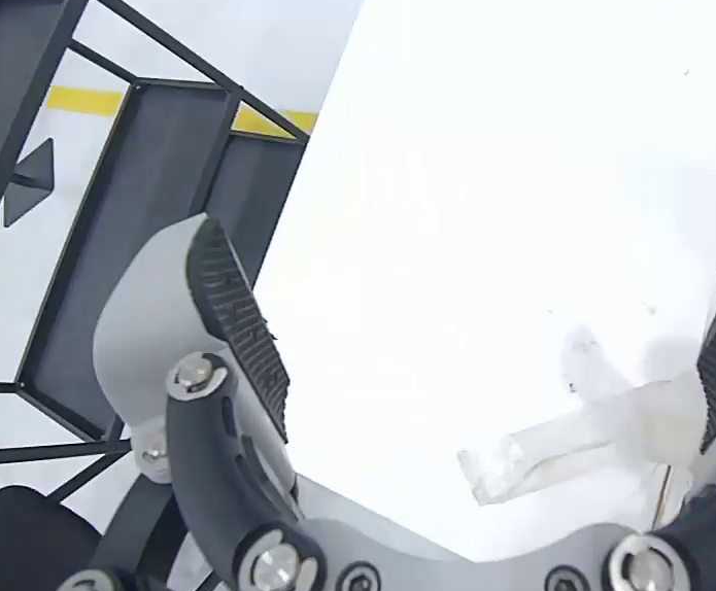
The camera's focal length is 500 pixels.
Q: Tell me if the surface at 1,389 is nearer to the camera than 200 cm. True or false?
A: True
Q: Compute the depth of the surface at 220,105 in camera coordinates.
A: About 111.8 cm
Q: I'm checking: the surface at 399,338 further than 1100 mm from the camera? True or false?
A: False
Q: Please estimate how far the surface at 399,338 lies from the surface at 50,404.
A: About 102.2 cm
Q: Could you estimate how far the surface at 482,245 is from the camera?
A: About 45.2 cm
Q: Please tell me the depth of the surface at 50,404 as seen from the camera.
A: About 120.4 cm
